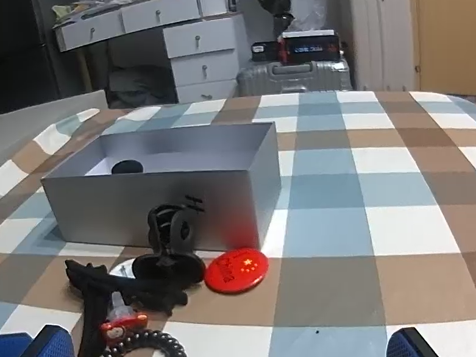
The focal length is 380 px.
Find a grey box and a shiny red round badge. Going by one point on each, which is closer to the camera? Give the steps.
Grey box: at (108, 214), depth ≈ 28.3 cm
Shiny red round badge: at (241, 269), depth ≈ 24.2 cm
Compare the depths: 24.2 < 28.3
Closer to the camera: shiny red round badge
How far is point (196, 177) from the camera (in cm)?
24.3
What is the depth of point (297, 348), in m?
0.190
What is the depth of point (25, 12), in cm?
160.7
